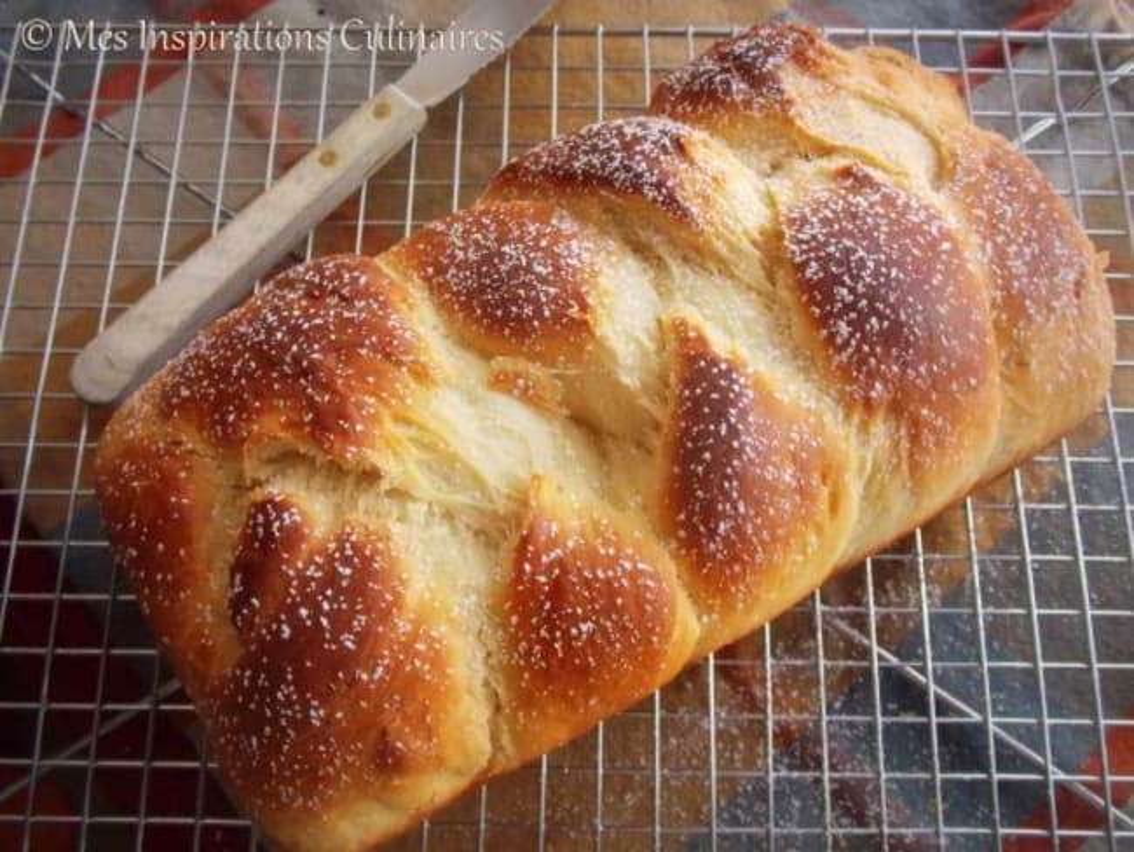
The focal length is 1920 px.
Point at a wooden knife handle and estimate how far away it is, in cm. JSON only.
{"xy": [243, 247], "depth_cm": 47.3}
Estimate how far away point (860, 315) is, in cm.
40.5
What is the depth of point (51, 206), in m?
0.518
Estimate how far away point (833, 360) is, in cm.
40.6
